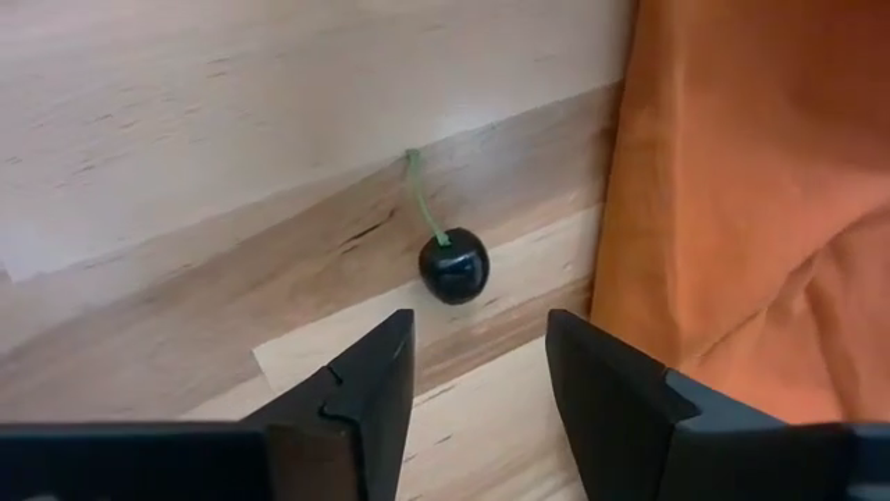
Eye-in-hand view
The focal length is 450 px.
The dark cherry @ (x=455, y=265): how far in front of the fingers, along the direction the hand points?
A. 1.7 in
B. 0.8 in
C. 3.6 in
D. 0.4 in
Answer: A.
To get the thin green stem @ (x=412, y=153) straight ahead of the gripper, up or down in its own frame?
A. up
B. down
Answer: A.
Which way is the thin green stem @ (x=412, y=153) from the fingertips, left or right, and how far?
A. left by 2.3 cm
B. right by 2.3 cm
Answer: A.
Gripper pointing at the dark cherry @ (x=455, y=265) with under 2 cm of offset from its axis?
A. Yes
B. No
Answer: A.
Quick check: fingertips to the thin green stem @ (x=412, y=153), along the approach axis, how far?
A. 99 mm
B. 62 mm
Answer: B.
